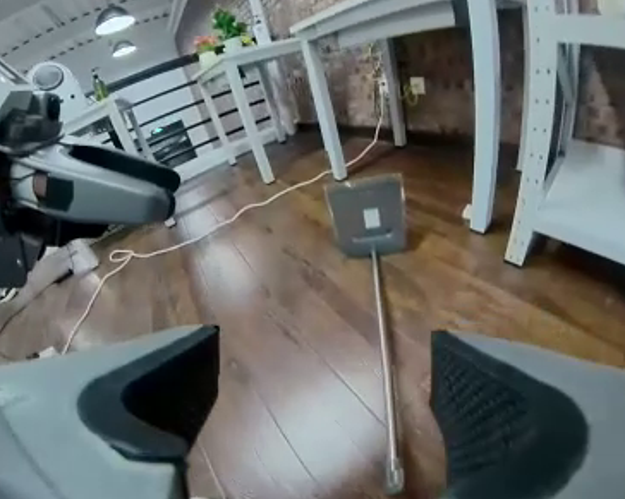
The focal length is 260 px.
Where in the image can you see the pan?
[366, 213]

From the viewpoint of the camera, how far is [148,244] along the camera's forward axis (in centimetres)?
129.0

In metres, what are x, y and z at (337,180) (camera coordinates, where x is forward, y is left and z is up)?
(1.294, -0.128, 0.352)

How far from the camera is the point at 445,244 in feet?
2.48

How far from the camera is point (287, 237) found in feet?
3.33

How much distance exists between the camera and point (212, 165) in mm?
2162

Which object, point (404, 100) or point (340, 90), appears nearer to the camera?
point (404, 100)

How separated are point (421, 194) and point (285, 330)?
0.74 meters

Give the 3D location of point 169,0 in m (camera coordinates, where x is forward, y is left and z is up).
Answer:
(3.389, 3.014, 4.836)

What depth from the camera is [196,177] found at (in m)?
2.04

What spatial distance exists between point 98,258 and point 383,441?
5.574 feet

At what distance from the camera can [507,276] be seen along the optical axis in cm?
59.5

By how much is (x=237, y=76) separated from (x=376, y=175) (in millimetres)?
869

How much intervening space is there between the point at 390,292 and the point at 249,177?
131.9cm

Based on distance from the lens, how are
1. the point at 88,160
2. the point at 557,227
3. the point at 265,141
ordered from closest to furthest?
1. the point at 88,160
2. the point at 557,227
3. the point at 265,141

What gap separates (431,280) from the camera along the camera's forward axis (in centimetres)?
66.9

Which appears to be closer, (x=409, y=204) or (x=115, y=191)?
(x=115, y=191)

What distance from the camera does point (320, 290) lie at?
29.83 inches
